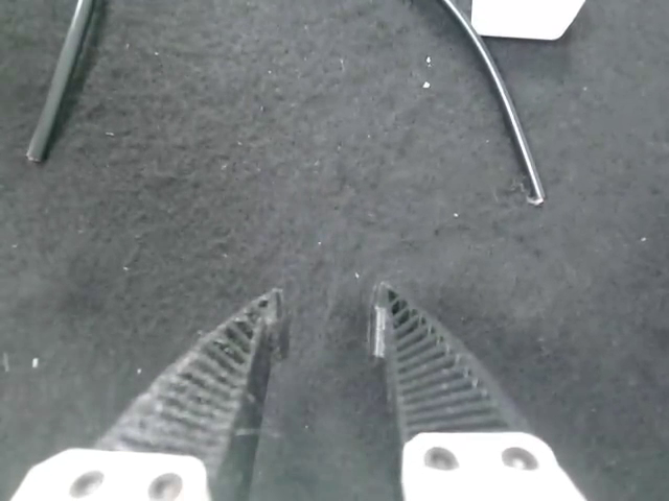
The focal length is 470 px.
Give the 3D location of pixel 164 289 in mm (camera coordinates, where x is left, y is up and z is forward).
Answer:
(53, -15, 153)

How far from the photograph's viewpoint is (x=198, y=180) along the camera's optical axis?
0.515 ft

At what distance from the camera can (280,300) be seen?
124 millimetres

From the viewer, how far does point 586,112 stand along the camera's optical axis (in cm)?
15.6

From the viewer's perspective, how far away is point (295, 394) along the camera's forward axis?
148 millimetres

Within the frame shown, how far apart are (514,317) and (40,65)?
17.8 cm

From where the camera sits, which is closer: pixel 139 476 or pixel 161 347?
pixel 139 476

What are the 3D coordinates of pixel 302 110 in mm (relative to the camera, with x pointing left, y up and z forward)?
(9, 45, 159)

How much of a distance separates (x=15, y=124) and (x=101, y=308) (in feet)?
0.229

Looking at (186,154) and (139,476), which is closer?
(139,476)

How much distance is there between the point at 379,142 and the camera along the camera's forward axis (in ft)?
0.513

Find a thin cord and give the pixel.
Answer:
(503, 94)

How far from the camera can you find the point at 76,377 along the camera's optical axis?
0.495 feet

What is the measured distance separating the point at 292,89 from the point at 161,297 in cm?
8.1

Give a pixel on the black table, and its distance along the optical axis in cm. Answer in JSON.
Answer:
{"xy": [262, 157], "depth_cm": 15.7}

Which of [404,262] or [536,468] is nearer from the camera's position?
[536,468]

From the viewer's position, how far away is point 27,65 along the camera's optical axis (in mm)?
163

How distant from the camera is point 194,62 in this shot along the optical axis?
16.2 cm

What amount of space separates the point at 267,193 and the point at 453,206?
61mm
